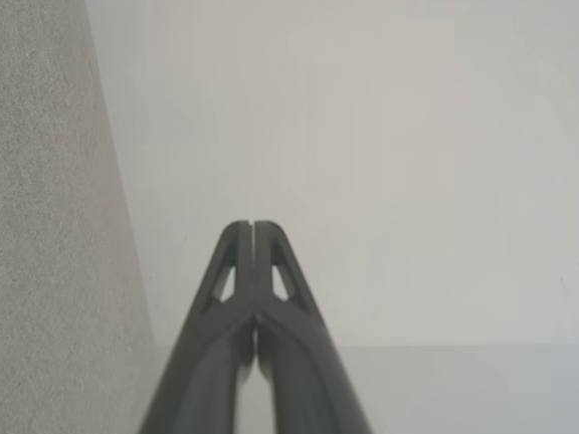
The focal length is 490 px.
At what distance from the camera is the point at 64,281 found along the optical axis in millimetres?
271

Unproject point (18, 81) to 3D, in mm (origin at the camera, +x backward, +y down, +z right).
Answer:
(-222, -65, -131)

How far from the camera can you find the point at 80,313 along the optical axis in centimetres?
29.1

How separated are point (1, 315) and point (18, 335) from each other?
0.02 meters

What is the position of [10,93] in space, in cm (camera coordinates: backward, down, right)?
(-21.5, -5.7, -13.1)

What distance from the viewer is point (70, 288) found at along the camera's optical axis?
279 millimetres

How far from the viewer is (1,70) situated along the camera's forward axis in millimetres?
207

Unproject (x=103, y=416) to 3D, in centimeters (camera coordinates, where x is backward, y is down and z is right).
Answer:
(-32.8, 12.9, -12.2)

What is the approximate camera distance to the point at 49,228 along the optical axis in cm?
25.3

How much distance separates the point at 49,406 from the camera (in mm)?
258

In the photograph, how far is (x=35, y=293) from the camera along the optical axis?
241 millimetres

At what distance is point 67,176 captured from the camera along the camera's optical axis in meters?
0.27

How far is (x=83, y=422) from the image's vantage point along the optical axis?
0.30 m
